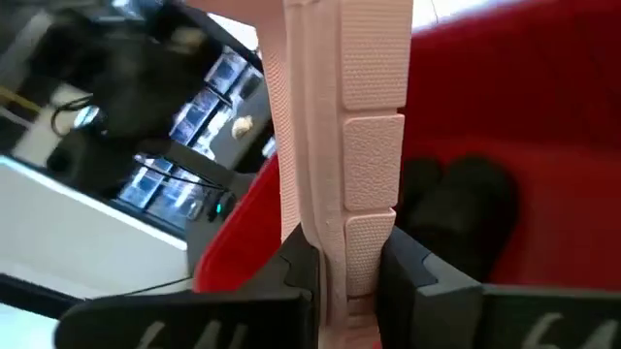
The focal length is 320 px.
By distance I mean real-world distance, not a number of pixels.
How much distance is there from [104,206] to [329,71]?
3.695 meters

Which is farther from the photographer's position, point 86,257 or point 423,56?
point 86,257

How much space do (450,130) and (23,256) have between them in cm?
372.7

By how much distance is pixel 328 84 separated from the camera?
68 millimetres

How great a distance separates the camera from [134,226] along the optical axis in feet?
10.543

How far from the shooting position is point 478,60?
0.326m

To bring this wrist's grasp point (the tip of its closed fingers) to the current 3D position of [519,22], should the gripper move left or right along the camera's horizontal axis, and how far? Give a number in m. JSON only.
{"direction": "right", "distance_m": 0.162}

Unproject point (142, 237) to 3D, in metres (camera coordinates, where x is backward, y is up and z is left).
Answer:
(-3.246, -0.635, 1.789)

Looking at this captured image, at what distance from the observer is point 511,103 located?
0.350 meters

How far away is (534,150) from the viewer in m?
0.389

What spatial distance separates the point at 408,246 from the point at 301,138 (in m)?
0.038

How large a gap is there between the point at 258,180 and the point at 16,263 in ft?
11.491

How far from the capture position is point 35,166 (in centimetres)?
283.8

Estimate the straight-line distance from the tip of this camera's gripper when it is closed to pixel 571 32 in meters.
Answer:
0.267

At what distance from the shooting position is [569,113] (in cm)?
31.3

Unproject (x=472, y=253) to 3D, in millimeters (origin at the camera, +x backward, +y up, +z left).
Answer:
(-354, -88, -178)

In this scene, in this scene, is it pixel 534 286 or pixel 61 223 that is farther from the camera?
pixel 61 223

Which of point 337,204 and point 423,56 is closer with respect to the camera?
point 337,204

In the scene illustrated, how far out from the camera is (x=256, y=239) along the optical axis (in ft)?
1.689

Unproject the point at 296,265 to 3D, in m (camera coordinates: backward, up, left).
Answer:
(-0.070, -0.020, 0.004)

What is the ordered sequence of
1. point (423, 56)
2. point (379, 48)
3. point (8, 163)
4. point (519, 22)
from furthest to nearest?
point (8, 163) → point (423, 56) → point (519, 22) → point (379, 48)

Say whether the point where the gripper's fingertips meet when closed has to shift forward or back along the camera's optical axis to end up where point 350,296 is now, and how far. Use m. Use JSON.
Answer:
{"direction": "back", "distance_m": 0.023}

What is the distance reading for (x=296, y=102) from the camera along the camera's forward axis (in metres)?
0.073

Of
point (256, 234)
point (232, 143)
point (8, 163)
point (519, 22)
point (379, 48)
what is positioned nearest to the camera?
point (379, 48)

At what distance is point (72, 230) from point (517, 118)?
3673 millimetres

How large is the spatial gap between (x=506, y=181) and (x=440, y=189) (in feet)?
0.249

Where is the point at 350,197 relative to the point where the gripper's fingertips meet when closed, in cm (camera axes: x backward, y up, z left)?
(3.2, 1.3, 0.2)
